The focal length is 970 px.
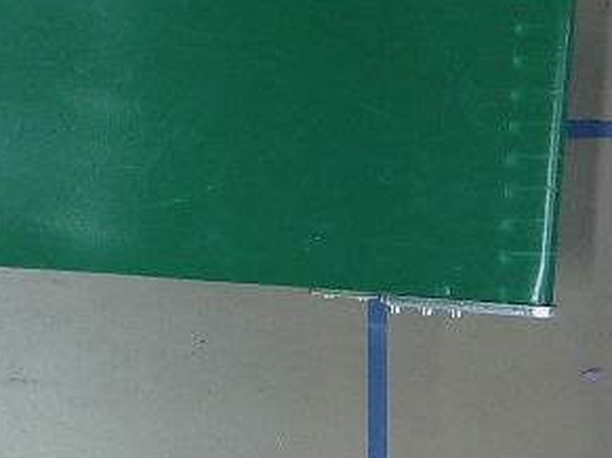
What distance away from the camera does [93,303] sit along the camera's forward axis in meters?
0.518

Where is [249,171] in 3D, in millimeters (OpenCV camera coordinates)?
(-26, -26, 443)

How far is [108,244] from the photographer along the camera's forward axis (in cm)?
44.6

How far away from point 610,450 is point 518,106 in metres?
0.204

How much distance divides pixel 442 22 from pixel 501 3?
0.092 feet

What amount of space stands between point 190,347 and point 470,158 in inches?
7.21

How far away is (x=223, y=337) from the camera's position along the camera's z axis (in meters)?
0.518

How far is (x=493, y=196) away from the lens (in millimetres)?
439

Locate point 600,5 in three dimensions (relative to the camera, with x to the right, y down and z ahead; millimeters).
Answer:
(155, -118, 500)

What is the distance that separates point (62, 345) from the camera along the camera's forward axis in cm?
52.0

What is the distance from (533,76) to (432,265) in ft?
0.320

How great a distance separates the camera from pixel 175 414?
0.522m

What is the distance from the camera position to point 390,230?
0.442m

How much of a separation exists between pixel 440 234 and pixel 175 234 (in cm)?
12.0

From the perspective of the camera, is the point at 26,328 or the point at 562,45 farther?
the point at 26,328

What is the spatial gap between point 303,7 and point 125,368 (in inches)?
8.45

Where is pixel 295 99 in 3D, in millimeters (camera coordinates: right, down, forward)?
(-5, -59, 441)

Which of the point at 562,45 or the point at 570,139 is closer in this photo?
the point at 562,45

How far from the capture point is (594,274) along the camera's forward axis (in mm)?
512

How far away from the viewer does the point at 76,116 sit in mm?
443

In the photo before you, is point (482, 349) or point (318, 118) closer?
point (318, 118)
